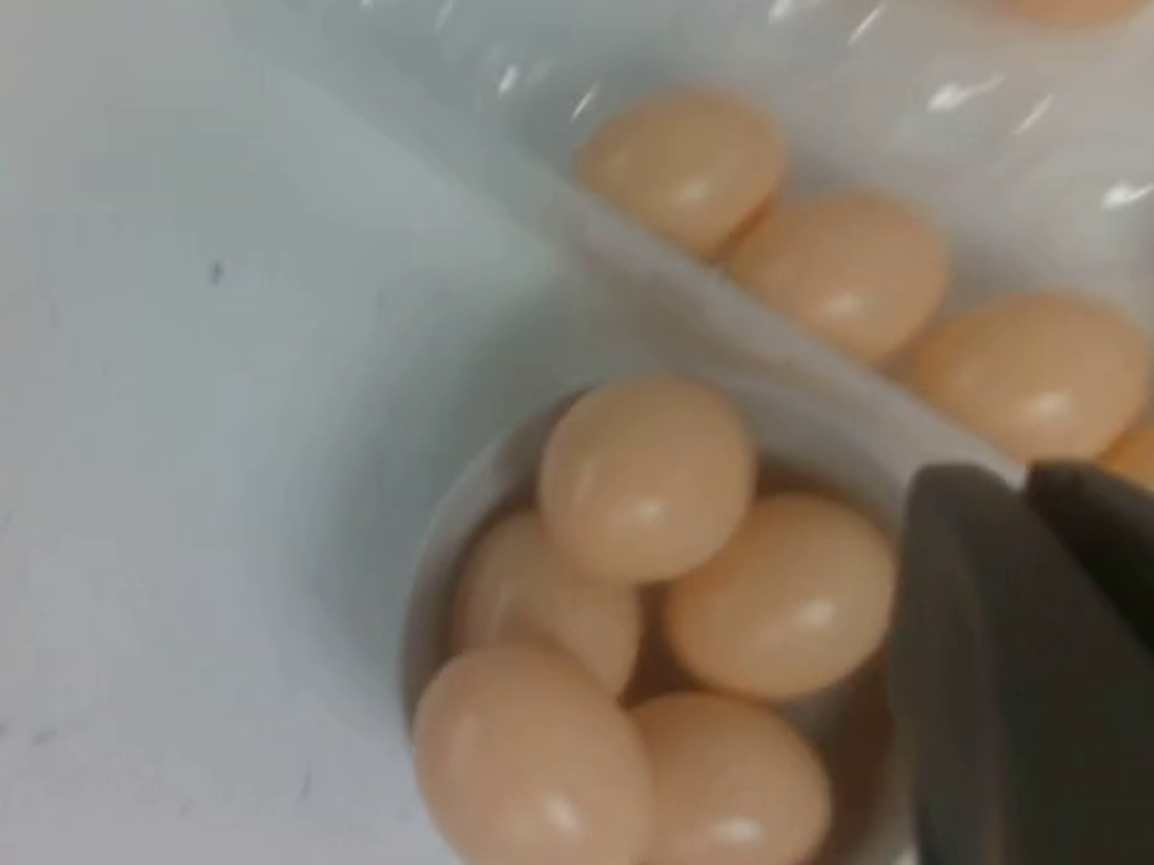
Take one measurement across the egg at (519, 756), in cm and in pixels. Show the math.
Physical size ≈ 4.7 cm
Endpoints: (416, 756), (646, 756)
Size in pixels = 646 − 416 = 230 px
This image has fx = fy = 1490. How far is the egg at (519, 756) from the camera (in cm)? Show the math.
Distance = focal length × physical size / size in pixels = 1490 × 4.7 / 230 = 30.4 cm
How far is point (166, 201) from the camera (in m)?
0.423
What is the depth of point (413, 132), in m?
0.415
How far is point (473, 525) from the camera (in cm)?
34.1
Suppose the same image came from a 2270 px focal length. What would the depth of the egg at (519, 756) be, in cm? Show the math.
Distance = focal length × physical size / size in pixels = 2270 × 4.7 / 230 = 46.4 cm
